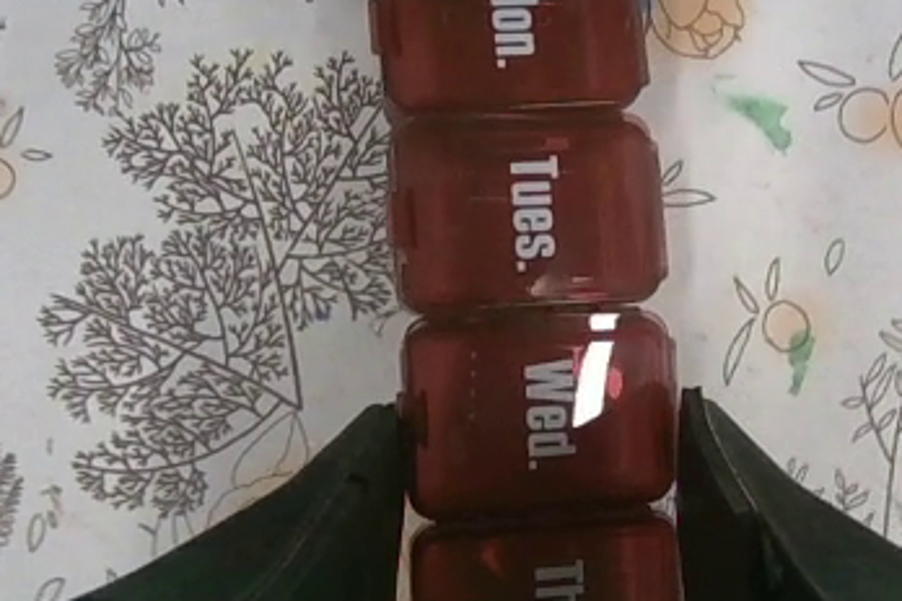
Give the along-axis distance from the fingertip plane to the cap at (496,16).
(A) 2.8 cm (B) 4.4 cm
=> (B) 4.4 cm
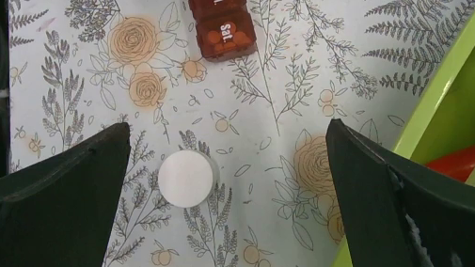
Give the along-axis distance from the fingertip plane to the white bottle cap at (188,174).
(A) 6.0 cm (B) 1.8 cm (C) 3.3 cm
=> (C) 3.3 cm
